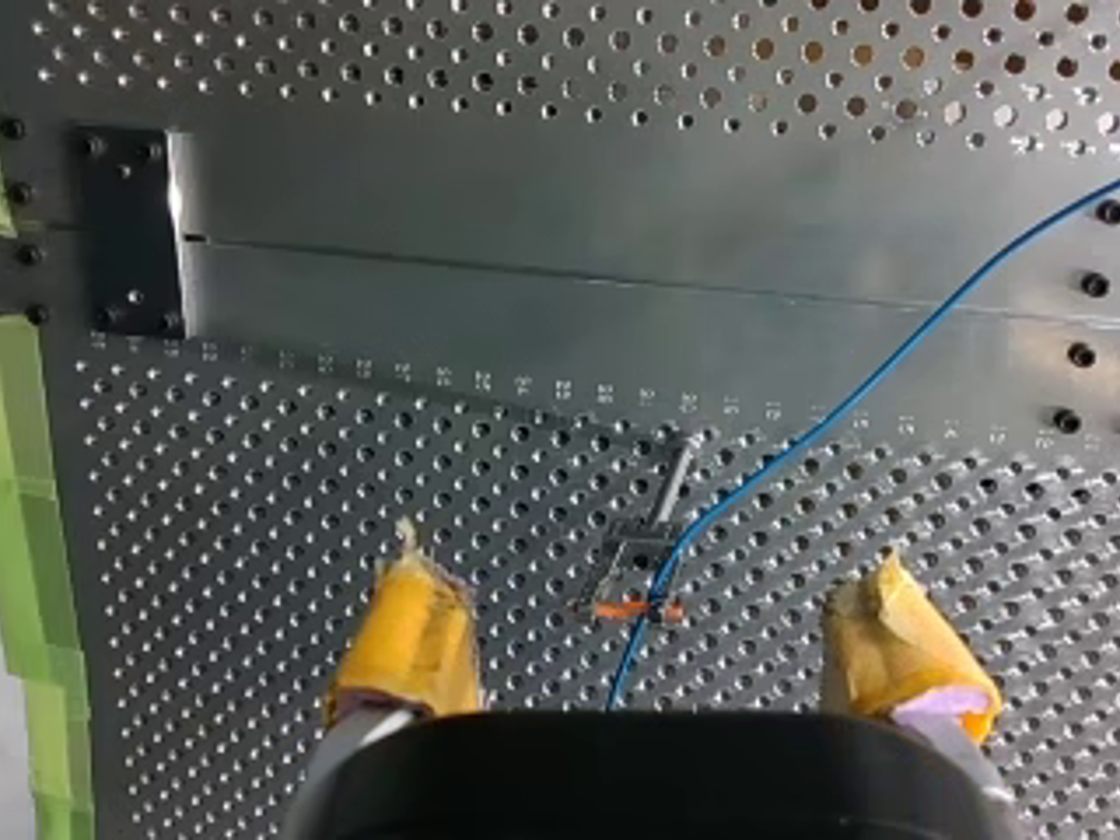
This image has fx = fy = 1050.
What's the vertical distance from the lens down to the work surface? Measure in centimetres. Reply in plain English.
It's 46.9 centimeters up.
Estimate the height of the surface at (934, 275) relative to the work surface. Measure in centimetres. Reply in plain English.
Its height is 0.0 centimeters.
